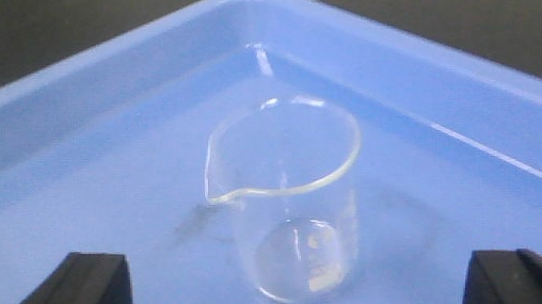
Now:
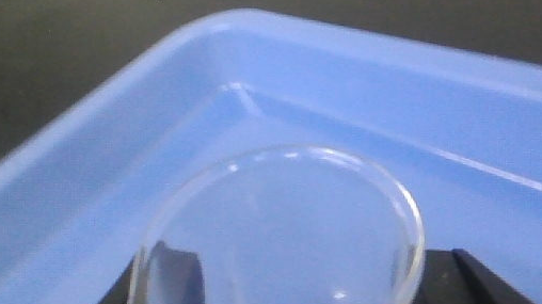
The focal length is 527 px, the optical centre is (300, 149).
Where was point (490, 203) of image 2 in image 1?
[442, 160]
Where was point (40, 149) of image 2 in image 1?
[93, 56]
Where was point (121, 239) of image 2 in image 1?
[140, 145]
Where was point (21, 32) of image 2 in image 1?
out of view
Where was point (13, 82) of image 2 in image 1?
[52, 14]
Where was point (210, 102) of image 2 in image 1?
[232, 55]
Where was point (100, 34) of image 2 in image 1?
out of view
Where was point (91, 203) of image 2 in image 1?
[122, 110]
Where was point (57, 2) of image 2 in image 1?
out of view
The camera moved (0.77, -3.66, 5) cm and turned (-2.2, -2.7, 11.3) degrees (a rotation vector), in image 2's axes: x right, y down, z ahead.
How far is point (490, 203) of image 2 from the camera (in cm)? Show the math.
Same point in image 1: (442, 160)
Lens distortion: small
Without the rotation = (442, 160) rotated by (2.2, 2.7, -11.3) degrees = (466, 109)
Disparity in y = 109 - 203 = -94 px
Pixels from centre = 109 - 149 = -40 px
Depth = (focal length · move down - pixels from centre · move ahead) / disparity = (527 · (-3.66) - (-40) · 5) / (-94) = (-1928.82 - (-200)) / (-94) = -1728.82 / (-94) = 18.4 cm
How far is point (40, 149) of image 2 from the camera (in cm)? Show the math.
Same point in image 1: (93, 56)
Lens distortion: small
Without the rotation = (93, 56) rotated by (2.2, 2.7, -11.3) degrees = (104, 77)
Disparity in y = 77 - 149 = -72 px
Pixels from centre = 77 - 149 = -72 px
Depth = (focal length · move down - pixels from centre · move ahead) / disparity = (527 · (-3.66) - (-72) · 5) / (-72) = (-1928.82 - (-360)) / (-72) = -1568.82 / (-72) = 21.8 cm
